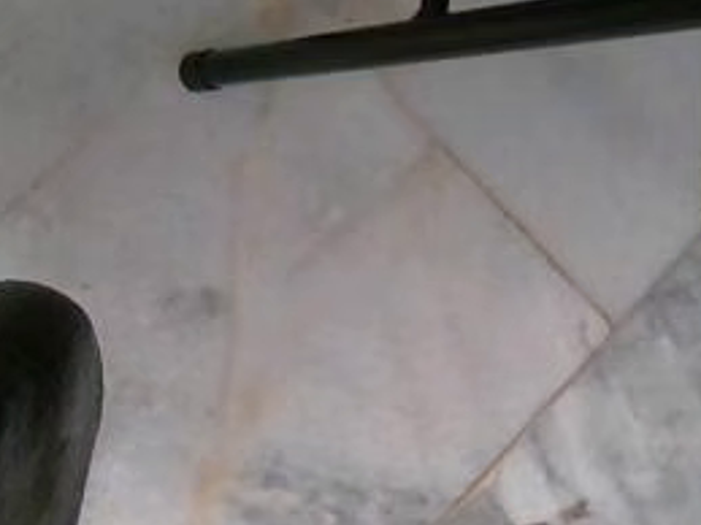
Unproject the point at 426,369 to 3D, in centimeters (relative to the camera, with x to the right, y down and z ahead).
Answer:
(4.5, 6.6, 68.0)

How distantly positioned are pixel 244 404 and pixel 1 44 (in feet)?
0.826

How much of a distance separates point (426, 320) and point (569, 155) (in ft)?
0.465

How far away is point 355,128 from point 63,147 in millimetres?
176

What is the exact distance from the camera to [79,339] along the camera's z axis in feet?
0.324

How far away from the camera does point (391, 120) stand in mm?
679

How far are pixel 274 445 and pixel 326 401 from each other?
4.0 cm

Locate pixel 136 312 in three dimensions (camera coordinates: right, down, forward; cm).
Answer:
(-12.6, 2.9, 63.8)

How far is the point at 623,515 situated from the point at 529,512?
6.5 centimetres

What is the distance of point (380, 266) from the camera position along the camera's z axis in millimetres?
675

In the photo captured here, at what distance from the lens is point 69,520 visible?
0.095m

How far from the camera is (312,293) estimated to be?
664 mm

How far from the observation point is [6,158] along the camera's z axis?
0.621 m

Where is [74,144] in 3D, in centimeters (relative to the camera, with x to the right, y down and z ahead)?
(-16.1, -6.9, 63.1)

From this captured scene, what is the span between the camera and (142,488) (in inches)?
25.00

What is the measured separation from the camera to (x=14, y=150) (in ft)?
2.040

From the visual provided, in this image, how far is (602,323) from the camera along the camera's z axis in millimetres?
711

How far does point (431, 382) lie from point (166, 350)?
0.164 metres
